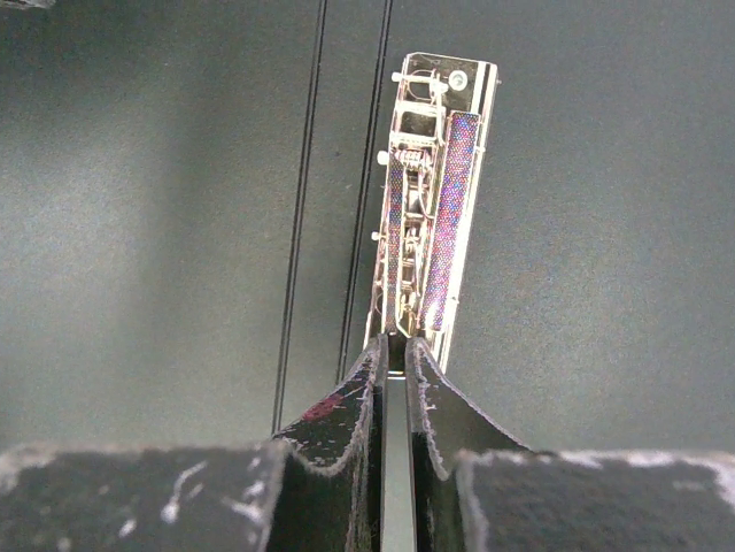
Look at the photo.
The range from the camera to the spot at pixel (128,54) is 0.159 m.
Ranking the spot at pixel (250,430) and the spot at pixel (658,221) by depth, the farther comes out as the spot at pixel (250,430).
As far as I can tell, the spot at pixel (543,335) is 0.162 m from the camera.
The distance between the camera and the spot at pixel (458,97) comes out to 0.150 m.
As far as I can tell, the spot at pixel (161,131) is 0.162 m from the camera.
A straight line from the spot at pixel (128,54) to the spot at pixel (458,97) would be 0.103 m long.
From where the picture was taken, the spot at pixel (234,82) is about 0.158 m away.
